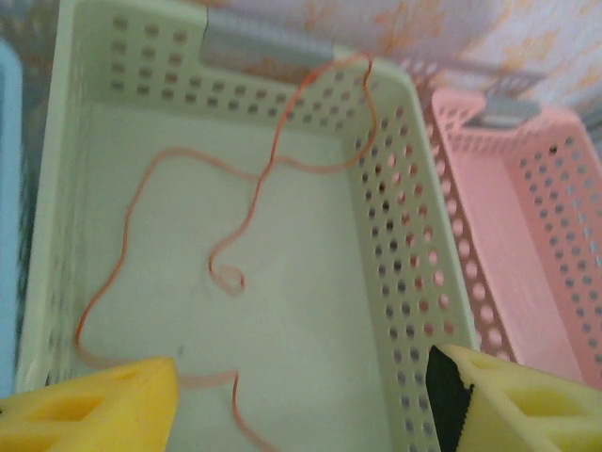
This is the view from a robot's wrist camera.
> Camera-to-point x=27, y=168 range? Report lengths in mm. Digits only.
153
> How much farther than point x=149, y=55 is point x=224, y=185 from the camera? Report lengths in mm. Digits only.
51
> Is point x=522, y=321 nearer to the camera than point x=351, y=60, or the other way round?
point x=351, y=60
> How far back from the lens is point x=44, y=86? Report lengths in mm. Digits only.
210
> Determine whether point x=101, y=367 is positioned at a distance of less than 130 millimetres from the camera.
No
> how far apart point x=522, y=321 and point x=27, y=168
Report lengths in mm. Digits only.
403
> What is the Euclidean distance between point x=44, y=86 and point x=149, y=55? Report lengths in mm. Digits only.
65
